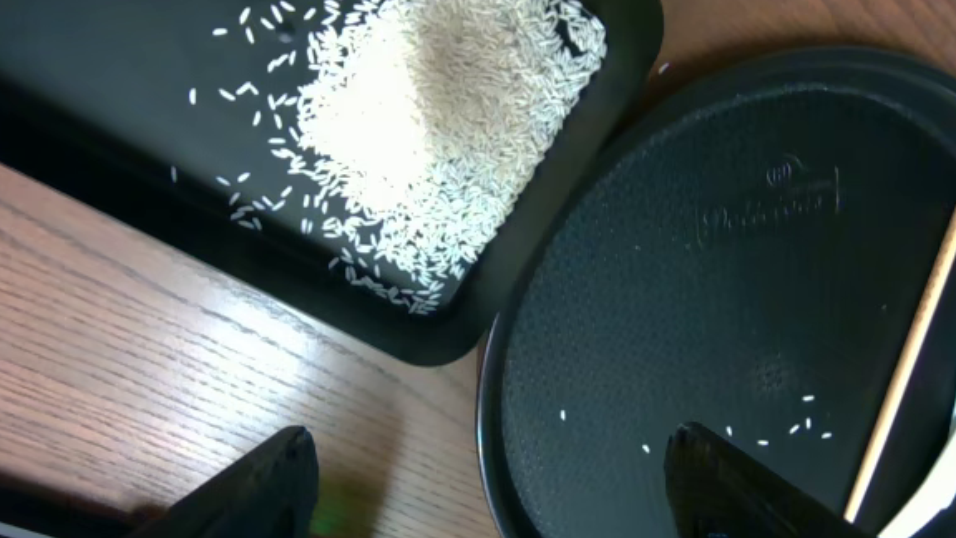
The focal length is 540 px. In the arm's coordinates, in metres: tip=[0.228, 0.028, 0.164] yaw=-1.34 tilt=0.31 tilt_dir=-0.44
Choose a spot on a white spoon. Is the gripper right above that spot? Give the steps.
White spoon: pixel (938, 492)
Where the gripper would land: (420, 256)
Error right in the picture ~ 0.333 m
Error up in the picture ~ -0.164 m
Picture right, in the arm's axes = (cos(yaw), sin(yaw)) = (cos(-1.34), sin(-1.34)) = (0.229, -0.973)
Picture up, in the arm's axes = (-sin(yaw), cos(yaw)) = (0.973, 0.229)
Move = error right * picture right + error up * picture up = 0.333 * (0.229, -0.973) + (-0.164) * (0.973, 0.229) = (-0.083, -0.362) m
Goal = tip + move = (0.228, 0.028) + (-0.083, -0.362) = (0.145, -0.334) m
Distance to move = sqrt((-0.083)**2 + (-0.362)**2) = 0.371 m
Lined up (within 0.02 m)? 0.371 >= 0.02, so no
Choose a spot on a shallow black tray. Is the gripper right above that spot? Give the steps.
Shallow black tray: pixel (88, 47)
Where the gripper would land: (420, 256)
Error right in the picture ~ -0.133 m
Error up in the picture ~ 0.091 m
Picture right, in the arm's axes = (cos(yaw), sin(yaw)) = (cos(-1.34), sin(-1.34)) = (0.229, -0.973)
Picture up, in the arm's axes = (-sin(yaw), cos(yaw)) = (0.973, 0.229)
Move = error right * picture right + error up * picture up = -0.133 * (0.229, -0.973) + 0.091 * (0.973, 0.229) = (0.058, 0.150) m
Goal = tip + move = (0.228, 0.028) + (0.058, 0.150) = (0.286, 0.178) m
Distance to move = sqrt(0.058**2 + 0.150**2) = 0.161 m
Lined up (within 0.02 m)? 0.161 >= 0.02, so no
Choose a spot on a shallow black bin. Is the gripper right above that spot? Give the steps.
Shallow black bin: pixel (716, 303)
Where the gripper would land: (420, 256)
Error right in the picture ~ 0.161 m
Error up in the picture ~ -0.030 m
Picture right, in the arm's axes = (cos(yaw), sin(yaw)) = (cos(-1.34), sin(-1.34)) = (0.229, -0.973)
Picture up, in the arm's axes = (-sin(yaw), cos(yaw)) = (0.973, 0.229)
Move = error right * picture right + error up * picture up = 0.161 * (0.229, -0.973) + (-0.030) * (0.973, 0.229) = (0.008, -0.164) m
Goal = tip + move = (0.228, 0.028) + (0.008, -0.164) = (0.236, -0.136) m
Distance to move = sqrt(0.008**2 + (-0.164)**2) = 0.164 m
Lined up (within 0.02 m)? 0.164 >= 0.02, so no
